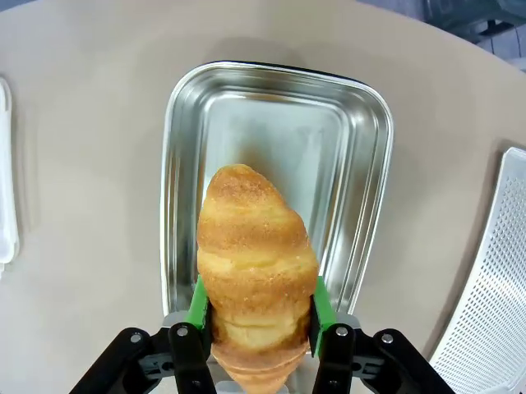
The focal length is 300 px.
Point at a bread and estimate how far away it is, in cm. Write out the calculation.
Pixel: (256, 263)
Opposite edges: (202, 279), (316, 279)
Span in the image = 316 - 202 = 114 px
Real span ~ 4.6 cm
Depth = focal length * real span / span in the image = 300 * 4.6 / 114 = 12.1 cm
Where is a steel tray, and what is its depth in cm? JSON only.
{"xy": [280, 139], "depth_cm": 20.6}
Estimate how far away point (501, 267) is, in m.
0.252
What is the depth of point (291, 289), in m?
0.112
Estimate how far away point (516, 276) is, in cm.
25.9
